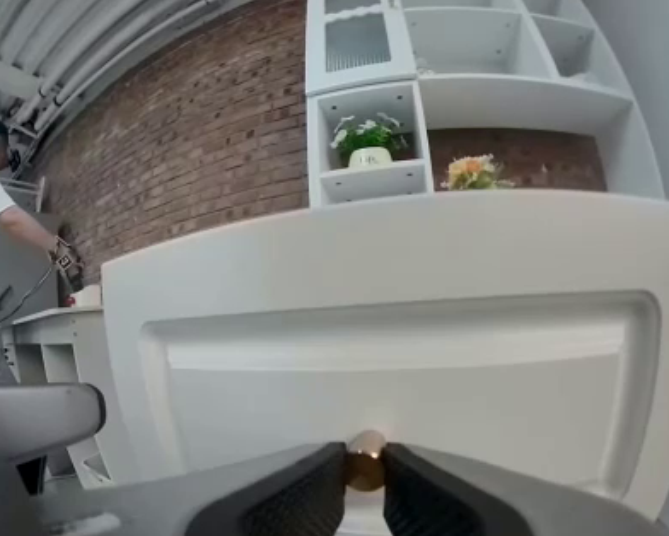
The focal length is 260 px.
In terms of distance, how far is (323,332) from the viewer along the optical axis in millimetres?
112

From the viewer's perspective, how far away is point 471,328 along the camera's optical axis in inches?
3.76

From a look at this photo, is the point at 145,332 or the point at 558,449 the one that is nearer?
the point at 558,449

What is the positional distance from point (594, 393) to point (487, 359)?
59 millimetres

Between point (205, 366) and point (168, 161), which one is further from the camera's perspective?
point (168, 161)

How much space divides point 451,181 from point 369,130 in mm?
249

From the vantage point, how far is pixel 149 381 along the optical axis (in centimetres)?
13.5

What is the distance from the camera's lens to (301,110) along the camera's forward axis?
3.383 feet

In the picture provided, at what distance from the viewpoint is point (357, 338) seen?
108 mm

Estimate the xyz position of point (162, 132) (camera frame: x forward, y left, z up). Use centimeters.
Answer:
(124.0, 92.1, 75.0)

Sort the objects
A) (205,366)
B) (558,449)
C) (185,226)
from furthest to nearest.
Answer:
(185,226) → (205,366) → (558,449)

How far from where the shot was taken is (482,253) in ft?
0.305

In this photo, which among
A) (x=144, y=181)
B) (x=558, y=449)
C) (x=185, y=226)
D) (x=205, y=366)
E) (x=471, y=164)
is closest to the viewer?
(x=558, y=449)

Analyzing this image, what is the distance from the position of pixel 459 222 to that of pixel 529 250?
3.1cm

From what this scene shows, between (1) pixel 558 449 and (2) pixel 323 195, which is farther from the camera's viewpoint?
(2) pixel 323 195

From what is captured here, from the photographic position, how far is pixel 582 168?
0.720 m

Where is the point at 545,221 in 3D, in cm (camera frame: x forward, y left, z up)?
(8.5, -8.4, 2.2)

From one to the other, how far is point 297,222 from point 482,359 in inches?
3.89

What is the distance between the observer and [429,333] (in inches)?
3.94

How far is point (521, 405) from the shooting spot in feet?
0.274

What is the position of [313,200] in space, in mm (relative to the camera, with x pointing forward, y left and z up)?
(637, 53, 165)

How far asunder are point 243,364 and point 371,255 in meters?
0.083

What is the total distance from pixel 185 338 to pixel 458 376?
5.62 inches
